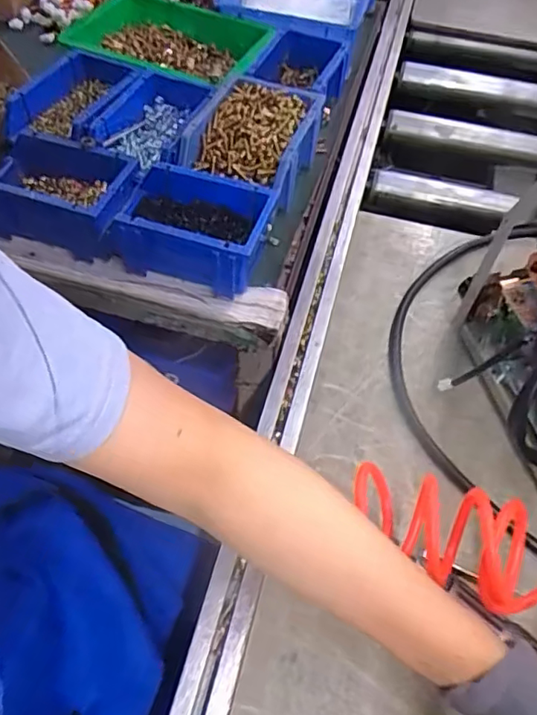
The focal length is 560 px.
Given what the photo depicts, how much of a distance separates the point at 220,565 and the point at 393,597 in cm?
16.4

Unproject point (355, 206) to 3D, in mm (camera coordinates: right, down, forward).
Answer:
(110, -190, 705)

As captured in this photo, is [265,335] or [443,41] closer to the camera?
[265,335]

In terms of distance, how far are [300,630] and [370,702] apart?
0.219ft

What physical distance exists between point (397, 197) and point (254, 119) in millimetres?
232

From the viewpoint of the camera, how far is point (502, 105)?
0.941m

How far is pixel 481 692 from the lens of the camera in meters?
0.301

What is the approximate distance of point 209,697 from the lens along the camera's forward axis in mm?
401

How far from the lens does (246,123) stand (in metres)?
0.639

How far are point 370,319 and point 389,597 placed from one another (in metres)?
0.334

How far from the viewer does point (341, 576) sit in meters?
0.326

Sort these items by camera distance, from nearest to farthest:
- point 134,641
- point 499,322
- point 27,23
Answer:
point 134,641
point 499,322
point 27,23

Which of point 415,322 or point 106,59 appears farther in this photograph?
point 106,59

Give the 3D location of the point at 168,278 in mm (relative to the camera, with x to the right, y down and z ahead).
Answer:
(-105, -83, 586)

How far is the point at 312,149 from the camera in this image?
0.714 m

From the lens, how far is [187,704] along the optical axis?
399 millimetres

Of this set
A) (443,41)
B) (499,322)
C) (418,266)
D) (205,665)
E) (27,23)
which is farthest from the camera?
(443,41)

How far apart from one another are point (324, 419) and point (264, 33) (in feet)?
1.835

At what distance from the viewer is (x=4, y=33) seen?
35.41 inches

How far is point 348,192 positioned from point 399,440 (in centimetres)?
36.5

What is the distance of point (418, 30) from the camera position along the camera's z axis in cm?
102.9

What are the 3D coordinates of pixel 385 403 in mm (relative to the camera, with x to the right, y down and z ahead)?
(114, 44, 542)

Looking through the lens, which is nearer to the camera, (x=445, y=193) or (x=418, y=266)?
(x=418, y=266)
